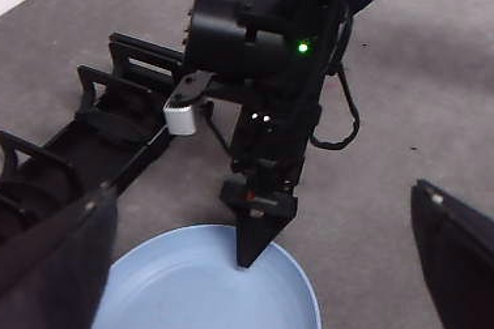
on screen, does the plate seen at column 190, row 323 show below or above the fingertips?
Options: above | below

below

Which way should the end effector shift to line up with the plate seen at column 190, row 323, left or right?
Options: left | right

left

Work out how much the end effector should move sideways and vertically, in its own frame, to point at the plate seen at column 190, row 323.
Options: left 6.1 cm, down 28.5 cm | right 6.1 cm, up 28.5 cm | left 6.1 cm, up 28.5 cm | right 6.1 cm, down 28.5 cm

left 6.1 cm, down 28.5 cm

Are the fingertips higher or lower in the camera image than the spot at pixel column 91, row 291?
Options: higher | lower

higher

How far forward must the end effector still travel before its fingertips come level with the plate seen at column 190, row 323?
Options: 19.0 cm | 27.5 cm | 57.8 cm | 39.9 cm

27.5 cm

